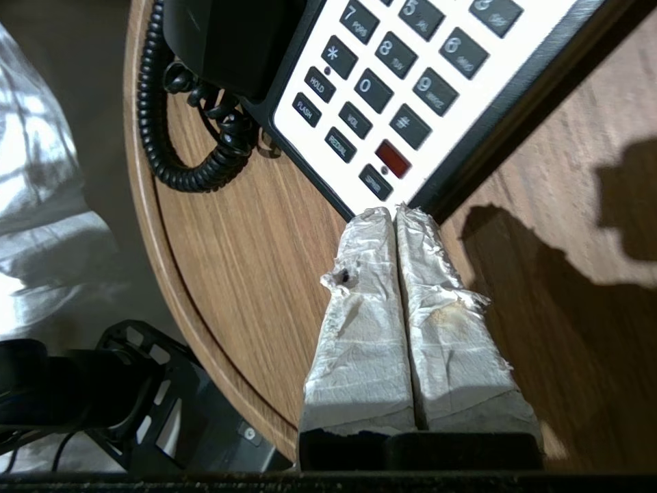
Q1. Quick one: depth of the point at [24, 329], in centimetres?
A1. 54.8 cm

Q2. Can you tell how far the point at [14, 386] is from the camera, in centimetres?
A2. 39.6 cm

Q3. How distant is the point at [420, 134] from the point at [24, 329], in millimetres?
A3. 576 mm

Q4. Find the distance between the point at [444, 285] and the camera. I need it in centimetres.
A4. 9.6 cm

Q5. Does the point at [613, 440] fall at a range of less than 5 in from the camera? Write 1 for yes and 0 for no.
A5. 0

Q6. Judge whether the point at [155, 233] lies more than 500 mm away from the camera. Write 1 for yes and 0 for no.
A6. 0

